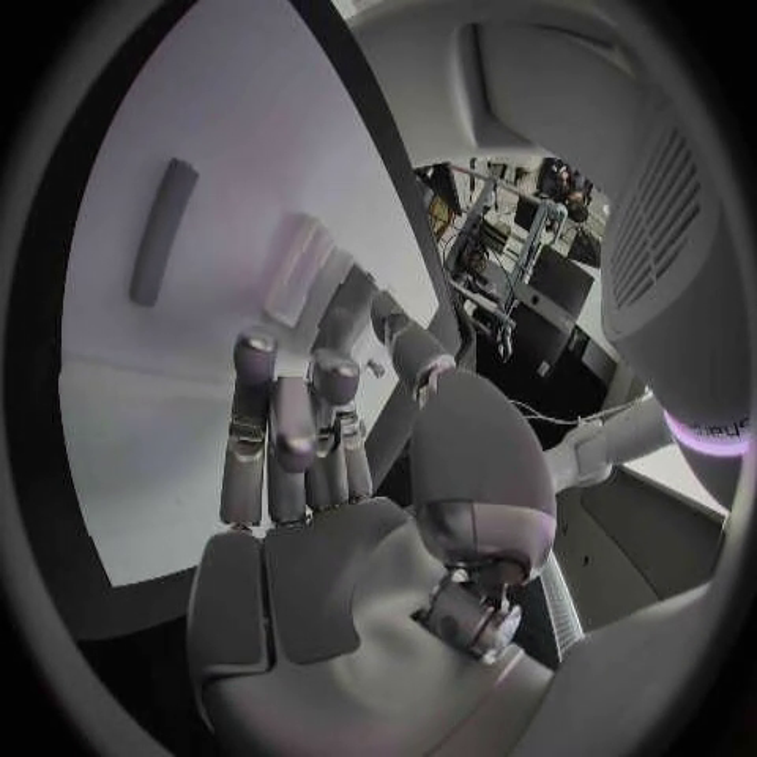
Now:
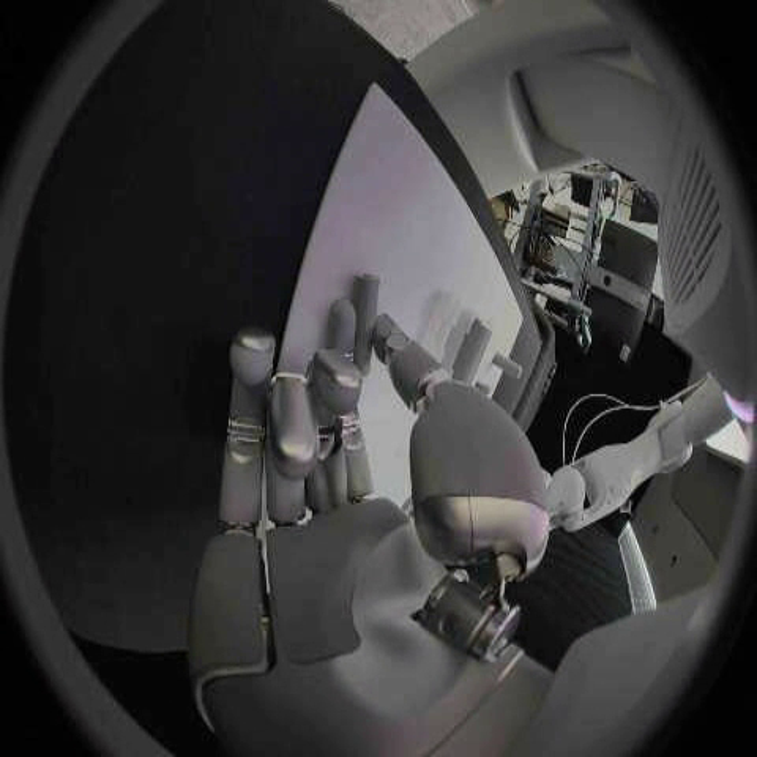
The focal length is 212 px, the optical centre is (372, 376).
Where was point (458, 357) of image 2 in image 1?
[330, 317]
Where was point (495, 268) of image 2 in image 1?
[403, 226]
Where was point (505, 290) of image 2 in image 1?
[415, 261]
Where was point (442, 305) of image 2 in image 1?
[306, 239]
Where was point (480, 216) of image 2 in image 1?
[384, 150]
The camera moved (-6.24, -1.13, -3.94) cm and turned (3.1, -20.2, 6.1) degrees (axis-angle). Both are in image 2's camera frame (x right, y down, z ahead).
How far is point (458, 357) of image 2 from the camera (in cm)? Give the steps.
Match in image 1: (330, 317)
Lens distortion: too large to triangulate
Depth ≈ 19.6 cm
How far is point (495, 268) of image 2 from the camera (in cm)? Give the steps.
Match in image 1: (403, 226)
Lens distortion: too large to triangulate
Depth ≈ 20.9 cm
